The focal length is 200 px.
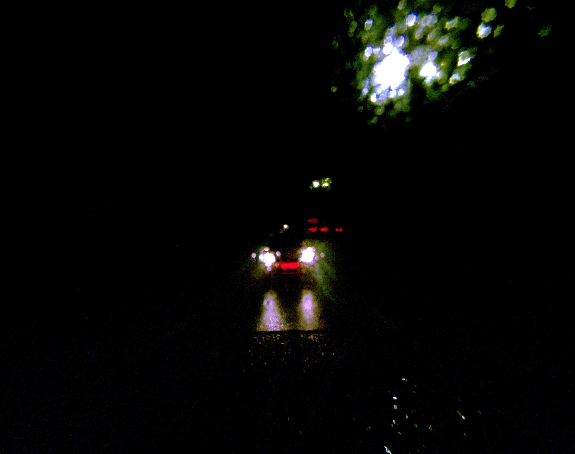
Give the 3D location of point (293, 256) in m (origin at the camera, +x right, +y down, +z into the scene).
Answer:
(0.16, 0.82, 6.04)

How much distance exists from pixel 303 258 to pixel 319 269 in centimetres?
201

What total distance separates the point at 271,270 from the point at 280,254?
0.65m

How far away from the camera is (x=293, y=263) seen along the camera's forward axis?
5.89 m

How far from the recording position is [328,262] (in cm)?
928

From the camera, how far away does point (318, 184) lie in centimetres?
4063

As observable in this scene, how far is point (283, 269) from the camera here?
5.87 m

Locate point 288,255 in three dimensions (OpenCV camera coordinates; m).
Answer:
(0.00, 0.77, 5.93)

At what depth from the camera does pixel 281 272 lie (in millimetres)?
5823

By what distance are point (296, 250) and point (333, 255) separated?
6027mm

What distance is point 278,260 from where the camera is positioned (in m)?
6.03

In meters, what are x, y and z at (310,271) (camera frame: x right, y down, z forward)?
(0.64, 1.27, 6.06)

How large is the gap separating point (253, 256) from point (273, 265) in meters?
6.34

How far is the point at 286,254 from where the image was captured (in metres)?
6.00

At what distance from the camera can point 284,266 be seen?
5.84 meters

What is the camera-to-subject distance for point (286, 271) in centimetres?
584
